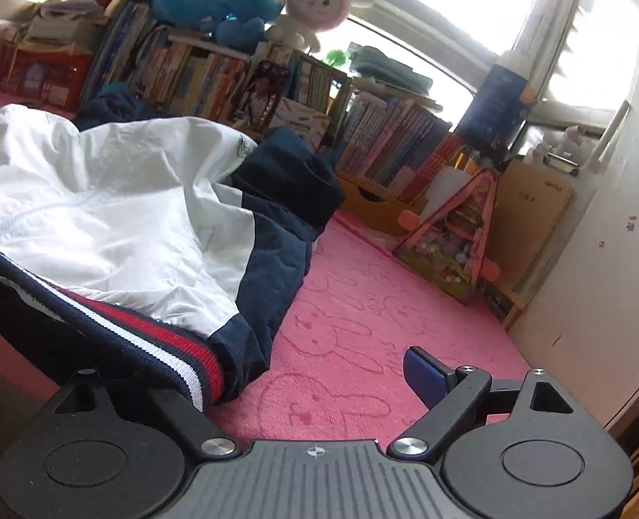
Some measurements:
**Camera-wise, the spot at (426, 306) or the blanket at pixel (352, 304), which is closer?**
blanket at pixel (352, 304)

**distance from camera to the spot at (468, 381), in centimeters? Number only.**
8.3

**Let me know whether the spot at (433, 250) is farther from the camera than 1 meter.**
Nope.

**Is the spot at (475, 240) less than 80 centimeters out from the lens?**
Yep.

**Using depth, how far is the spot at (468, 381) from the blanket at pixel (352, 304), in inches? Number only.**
10.6

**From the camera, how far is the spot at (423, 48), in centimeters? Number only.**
73.4

